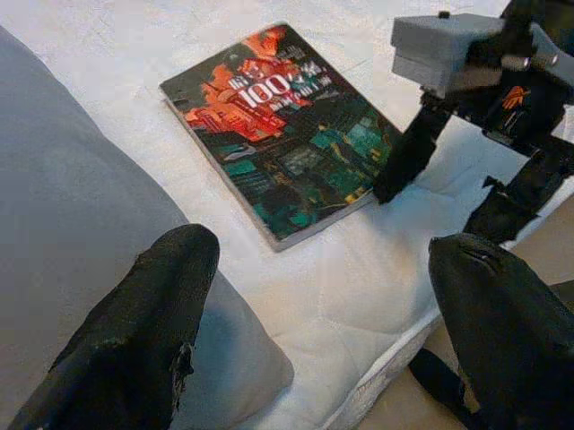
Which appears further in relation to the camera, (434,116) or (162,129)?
(162,129)

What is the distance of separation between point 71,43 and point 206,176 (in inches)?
11.69

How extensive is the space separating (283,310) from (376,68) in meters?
0.29

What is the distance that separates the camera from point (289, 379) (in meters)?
0.24

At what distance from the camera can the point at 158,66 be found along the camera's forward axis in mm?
416

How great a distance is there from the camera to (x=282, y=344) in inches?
10.06

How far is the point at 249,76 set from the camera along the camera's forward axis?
1.224ft

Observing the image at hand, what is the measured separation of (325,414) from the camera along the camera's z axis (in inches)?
10.22

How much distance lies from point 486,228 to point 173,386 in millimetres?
209

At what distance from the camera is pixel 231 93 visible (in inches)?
14.26

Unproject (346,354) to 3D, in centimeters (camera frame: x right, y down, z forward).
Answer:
(4.1, 10.4, 27.3)

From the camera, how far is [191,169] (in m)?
0.33

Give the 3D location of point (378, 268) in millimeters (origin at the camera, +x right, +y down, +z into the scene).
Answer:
(69, 42, 295)

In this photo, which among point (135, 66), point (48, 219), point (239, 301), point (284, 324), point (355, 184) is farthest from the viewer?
point (135, 66)

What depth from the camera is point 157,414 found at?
0.07 meters

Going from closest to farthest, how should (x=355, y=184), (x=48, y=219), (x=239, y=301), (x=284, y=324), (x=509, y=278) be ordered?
1. (x=509, y=278)
2. (x=48, y=219)
3. (x=239, y=301)
4. (x=284, y=324)
5. (x=355, y=184)

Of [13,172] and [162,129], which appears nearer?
[13,172]

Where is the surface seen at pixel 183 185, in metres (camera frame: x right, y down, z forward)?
(-0.094, -0.026, 0.318)

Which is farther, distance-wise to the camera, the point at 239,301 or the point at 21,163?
the point at 239,301

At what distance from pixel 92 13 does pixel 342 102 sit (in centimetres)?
37.6

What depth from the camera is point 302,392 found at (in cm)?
25.1

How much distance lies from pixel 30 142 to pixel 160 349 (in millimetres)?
133
